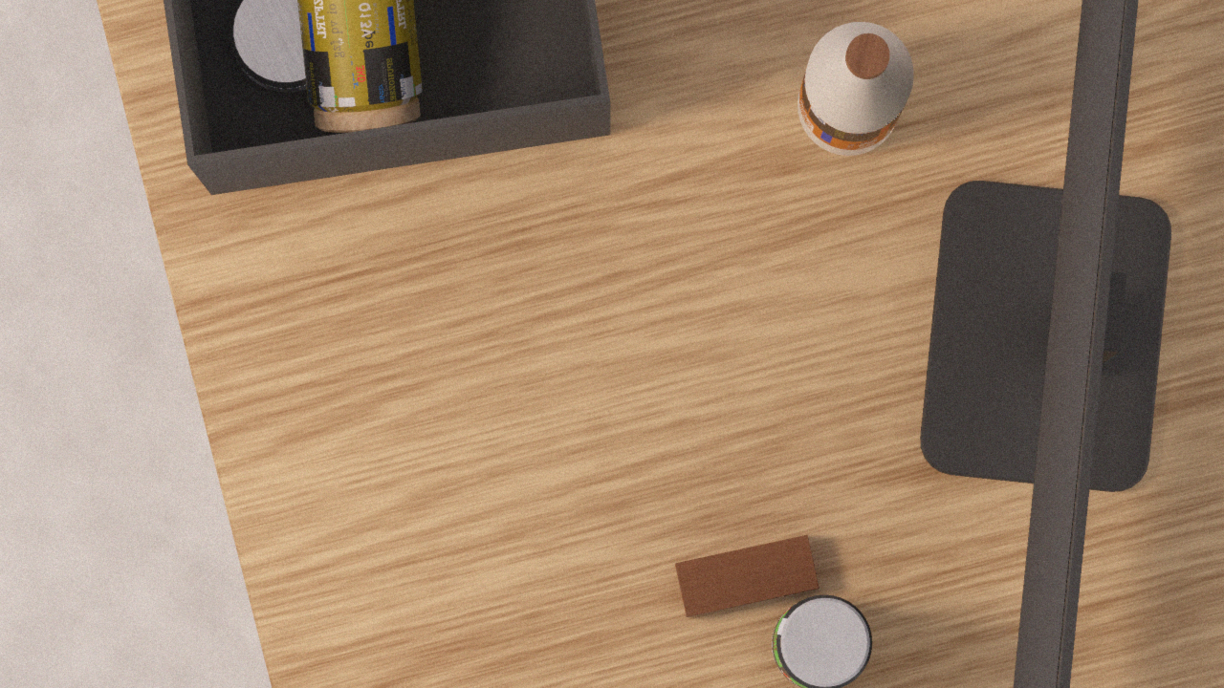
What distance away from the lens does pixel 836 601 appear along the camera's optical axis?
372.3 centimetres

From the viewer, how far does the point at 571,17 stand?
388.8 cm

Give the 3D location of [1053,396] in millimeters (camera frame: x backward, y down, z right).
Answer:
(-3681, 37, 311)

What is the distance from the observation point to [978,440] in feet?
12.661

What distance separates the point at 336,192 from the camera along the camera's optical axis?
3.882 meters

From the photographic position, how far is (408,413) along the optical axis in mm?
3871

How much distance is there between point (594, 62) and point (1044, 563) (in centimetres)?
49.9

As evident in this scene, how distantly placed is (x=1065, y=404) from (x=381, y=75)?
574 millimetres

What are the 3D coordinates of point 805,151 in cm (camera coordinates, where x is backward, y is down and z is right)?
(-388.4, -14.3, 14.4)

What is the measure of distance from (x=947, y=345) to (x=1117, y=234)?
0.495 feet

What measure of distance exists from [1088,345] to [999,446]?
43.8cm

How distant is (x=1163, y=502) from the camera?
386.6 cm

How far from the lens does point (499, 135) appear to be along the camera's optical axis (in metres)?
3.774

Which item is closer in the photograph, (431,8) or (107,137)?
(431,8)

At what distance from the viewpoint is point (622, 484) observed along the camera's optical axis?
12.687 ft

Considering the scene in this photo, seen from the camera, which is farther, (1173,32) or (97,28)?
(97,28)
